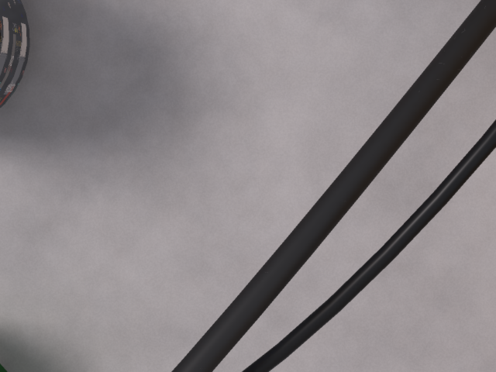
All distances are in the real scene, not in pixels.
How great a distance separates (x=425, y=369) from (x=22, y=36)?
23.6 cm

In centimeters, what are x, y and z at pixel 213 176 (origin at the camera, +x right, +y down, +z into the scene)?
(-1.6, -0.4, 76.4)

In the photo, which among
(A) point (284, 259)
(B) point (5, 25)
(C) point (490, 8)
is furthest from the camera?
(B) point (5, 25)

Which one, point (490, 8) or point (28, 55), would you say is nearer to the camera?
point (490, 8)

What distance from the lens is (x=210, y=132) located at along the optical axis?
76.3cm

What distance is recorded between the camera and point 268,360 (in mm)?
578

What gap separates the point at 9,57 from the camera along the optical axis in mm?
699

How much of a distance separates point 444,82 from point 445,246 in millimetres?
188

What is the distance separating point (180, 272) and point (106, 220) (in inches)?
1.63

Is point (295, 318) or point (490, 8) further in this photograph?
point (295, 318)

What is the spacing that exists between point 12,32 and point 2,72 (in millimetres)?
19

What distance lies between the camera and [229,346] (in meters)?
0.560

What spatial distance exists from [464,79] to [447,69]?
174 mm

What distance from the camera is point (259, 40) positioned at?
29.96 inches

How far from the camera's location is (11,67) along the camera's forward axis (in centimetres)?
71.2

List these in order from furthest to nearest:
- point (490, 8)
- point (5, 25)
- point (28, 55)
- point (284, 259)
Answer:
point (28, 55)
point (5, 25)
point (490, 8)
point (284, 259)

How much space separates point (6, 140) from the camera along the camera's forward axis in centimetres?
76.3

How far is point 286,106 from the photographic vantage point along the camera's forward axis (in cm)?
76.2

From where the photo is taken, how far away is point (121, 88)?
76.2 centimetres

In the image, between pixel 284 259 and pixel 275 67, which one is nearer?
pixel 284 259

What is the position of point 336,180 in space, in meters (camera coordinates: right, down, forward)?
(0.030, -0.002, 0.574)

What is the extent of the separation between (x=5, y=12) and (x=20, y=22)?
41mm

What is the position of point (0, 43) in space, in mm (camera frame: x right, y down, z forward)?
(-98, -57, 667)
